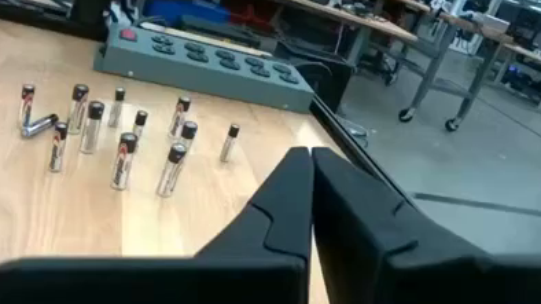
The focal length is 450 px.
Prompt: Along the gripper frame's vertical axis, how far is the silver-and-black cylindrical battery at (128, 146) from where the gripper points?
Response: Down 121mm

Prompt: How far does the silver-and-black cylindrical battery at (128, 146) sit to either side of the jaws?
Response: Left 127mm

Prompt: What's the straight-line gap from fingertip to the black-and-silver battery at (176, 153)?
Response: Approximately 291mm

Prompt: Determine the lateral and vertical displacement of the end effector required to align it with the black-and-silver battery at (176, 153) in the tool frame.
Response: Left 89mm, down 130mm

